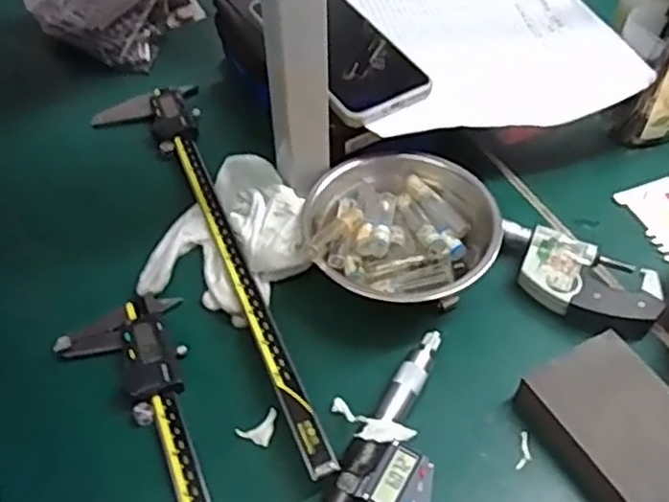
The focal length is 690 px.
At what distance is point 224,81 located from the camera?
0.645 m

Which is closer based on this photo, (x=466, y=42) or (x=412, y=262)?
(x=412, y=262)

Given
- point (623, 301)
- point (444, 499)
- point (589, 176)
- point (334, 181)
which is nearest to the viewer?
point (444, 499)

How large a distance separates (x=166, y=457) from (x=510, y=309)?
0.240 metres

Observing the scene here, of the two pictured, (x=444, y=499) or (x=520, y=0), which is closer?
(x=444, y=499)

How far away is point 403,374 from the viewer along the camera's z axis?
0.418 m

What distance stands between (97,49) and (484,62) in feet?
1.166

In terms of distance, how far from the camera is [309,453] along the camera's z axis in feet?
1.259

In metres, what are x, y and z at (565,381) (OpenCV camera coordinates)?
(0.134, 0.076, 0.403)

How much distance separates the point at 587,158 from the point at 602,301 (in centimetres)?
17.6

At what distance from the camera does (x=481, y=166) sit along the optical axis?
1.827 feet

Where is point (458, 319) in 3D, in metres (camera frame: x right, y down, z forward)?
(0.083, 0.046, 0.465)

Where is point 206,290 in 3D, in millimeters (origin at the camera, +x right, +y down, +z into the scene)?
(-88, 27, 477)

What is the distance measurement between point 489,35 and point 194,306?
1.067 feet

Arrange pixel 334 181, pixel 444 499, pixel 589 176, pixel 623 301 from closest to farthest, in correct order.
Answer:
pixel 444 499, pixel 623 301, pixel 334 181, pixel 589 176

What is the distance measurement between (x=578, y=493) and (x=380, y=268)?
18.0 cm

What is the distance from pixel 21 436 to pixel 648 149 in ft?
1.729

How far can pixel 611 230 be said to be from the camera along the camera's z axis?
0.519 metres

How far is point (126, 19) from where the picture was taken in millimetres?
646

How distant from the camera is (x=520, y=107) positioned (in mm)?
503

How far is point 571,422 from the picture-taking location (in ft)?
1.280

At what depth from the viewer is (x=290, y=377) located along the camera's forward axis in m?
0.420
